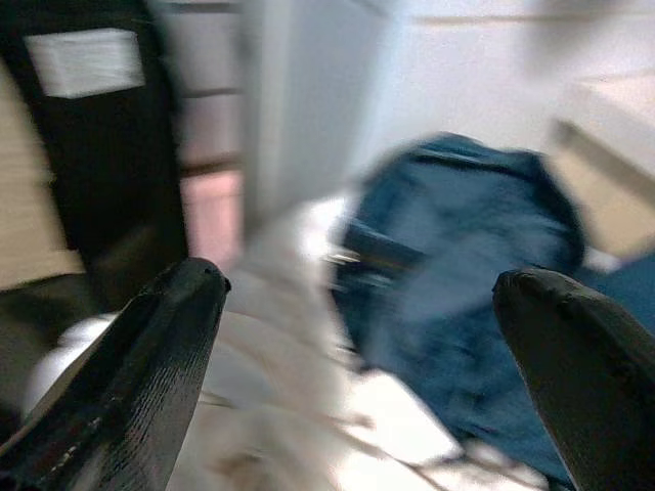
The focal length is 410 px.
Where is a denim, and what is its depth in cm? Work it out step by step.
Location: (461, 212)
Edge pixels: (447, 427), (466, 138)
Span in pixels = sqrt((466 - 447)^2 + (427 - 138)^2) = 290 px
Physical span: about 19.2 cm
Depth = focal length * physical span / span in pixels = 410 * 19.2 / 290 = 27.1 cm
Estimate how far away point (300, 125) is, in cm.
31.6
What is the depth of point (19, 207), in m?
0.379
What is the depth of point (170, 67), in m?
0.401
